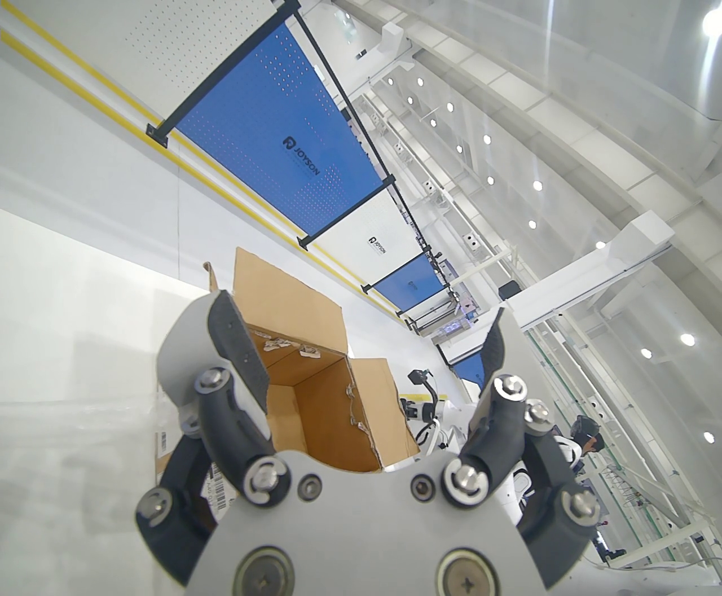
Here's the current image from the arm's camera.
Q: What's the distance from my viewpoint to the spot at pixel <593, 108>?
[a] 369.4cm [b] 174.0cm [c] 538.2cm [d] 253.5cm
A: [c]
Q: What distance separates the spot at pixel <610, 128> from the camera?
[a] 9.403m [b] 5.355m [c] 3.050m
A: [b]
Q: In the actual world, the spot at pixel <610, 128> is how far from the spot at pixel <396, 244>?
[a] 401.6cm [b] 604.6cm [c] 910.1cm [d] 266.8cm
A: [b]
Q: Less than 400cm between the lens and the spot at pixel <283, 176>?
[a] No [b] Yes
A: [b]
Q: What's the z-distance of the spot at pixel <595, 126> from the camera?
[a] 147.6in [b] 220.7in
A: [b]
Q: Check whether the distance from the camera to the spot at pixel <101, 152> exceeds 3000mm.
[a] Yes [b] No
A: [b]
